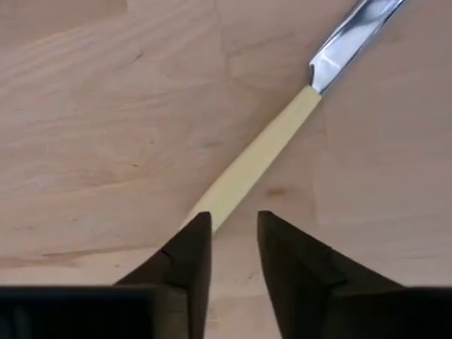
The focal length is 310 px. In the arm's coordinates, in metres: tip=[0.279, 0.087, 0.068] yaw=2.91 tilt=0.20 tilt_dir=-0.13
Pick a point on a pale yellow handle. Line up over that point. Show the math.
Pale yellow handle: pixel (231, 187)
Where the gripper would land: (247, 159)
Offset right in the image ≈ -0.008 m
Offset up in the image ≈ -0.017 m
Image right, in the arm's axes = (cos(yaw), sin(yaw)) = (cos(2.91), sin(2.91)) = (-0.973, 0.230)
Image up, in the arm's axes = (-sin(yaw), cos(yaw)) = (-0.230, -0.973)
Move = offset right × image right + offset up × image up = -0.008 × (-0.973, 0.230) + (-0.017) × (-0.230, -0.973) = (0.012, 0.015) m
Goal = tip + move = (0.279, 0.087) + (0.012, 0.015) = (0.291, 0.102) m
Distance to move = √(0.012² + 0.015²) = 0.019 m
Lined up before moving (within 0.02 m)? 0.019 < 0.02, so yes
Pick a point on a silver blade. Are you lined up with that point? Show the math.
Silver blade: pixel (349, 34)
Where the gripper would land: (247, 159)
Offset right in the image ≈ 0.046 m
Offset up in the image ≈ 0.065 m
Image right, in the arm's axes = (cos(yaw), sin(yaw)) = (cos(2.91), sin(2.91)) = (-0.973, 0.230)
Image up, in the arm's axes = (-sin(yaw), cos(yaw)) = (-0.230, -0.973)
Move = offset right × image right + offset up × image up = 0.046 × (-0.973, 0.230) + 0.065 × (-0.230, -0.973) = (-0.060, -0.053) m
Goal = tip + move = (0.279, 0.087) + (-0.060, -0.053) = (0.219, 0.034) m
Distance to move = √((-0.060)² + (-0.053)²) = 0.080 m
Lined up (within 0.02 m)? 0.080 ≥ 0.02, so no
